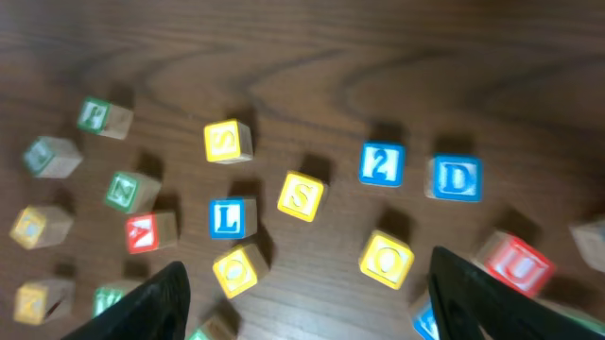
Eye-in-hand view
> Suppose a detector swapped the horizontal pixel positions of the yellow cube at pixel <388, 255> and the light-wood cube at pixel <43, 223>, with x growing rightward. Would the x-value it gives the light-wood cube at pixel <43, 223> be too small or too large?
Too large.
> Would a sideways shift to the camera's right take the gripper away from or toward the light-wood cube at pixel <43, 223>?
Away from.
> Gripper yanks the yellow cube at pixel <388, 255> sideways, camera view: which way does it go, right or left?
Left.
